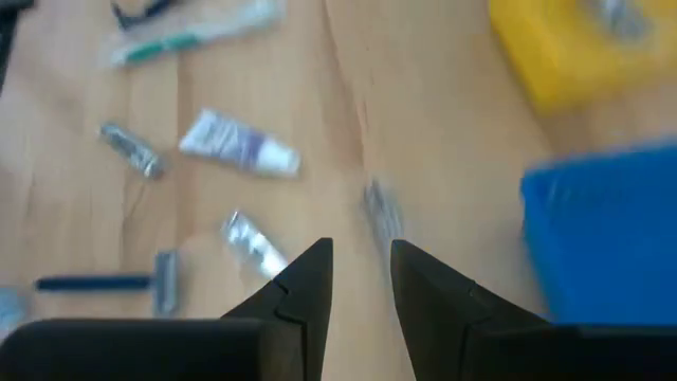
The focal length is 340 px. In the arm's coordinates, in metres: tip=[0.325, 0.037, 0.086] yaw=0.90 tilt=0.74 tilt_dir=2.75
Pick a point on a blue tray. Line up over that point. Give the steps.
Blue tray: pixel (614, 233)
Spot straight below the gripper: (394, 281)
Error right in the image ~ 0.118 m
Error up in the image ~ 0.023 m
Image right, in the arm's axes = (cos(yaw), sin(yaw)) = (cos(0.90), sin(0.90)) = (0.622, 0.783)
Image up, in the arm's axes = (-sin(yaw), cos(yaw)) = (-0.783, 0.622)
Move = error right * image right + error up * image up = 0.118 * (0.622, 0.783) + 0.023 * (-0.783, 0.622) = (0.055, 0.107) m
New position = tip + move = (0.325, 0.037) + (0.055, 0.107) = (0.380, 0.144) m
Distance to move = sqrt(0.055**2 + 0.107**2) = 0.120 m
Lined up before the move (within 0.02 m)? 0.120 >= 0.02, so no
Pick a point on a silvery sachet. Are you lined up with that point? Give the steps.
Silvery sachet: pixel (383, 212)
Spot straight below the gripper: (394, 281)
Error right in the image ~ -0.005 m
Error up in the image ~ 0.043 m
Image right, in the arm's axes = (cos(yaw), sin(yaw)) = (cos(0.90), sin(0.90)) = (0.622, 0.783)
Image up, in the arm's axes = (-sin(yaw), cos(yaw)) = (-0.783, 0.622)
Move = error right * image right + error up * image up = -0.005 * (0.622, 0.783) + 0.043 * (-0.783, 0.622) = (-0.037, 0.023) m
New position = tip + move = (0.325, 0.037) + (-0.037, 0.023) = (0.288, 0.060) m
Distance to move = sqrt((-0.037)**2 + 0.023**2) = 0.044 m
Lined up (within 0.02 m)? 0.044 >= 0.02, so no
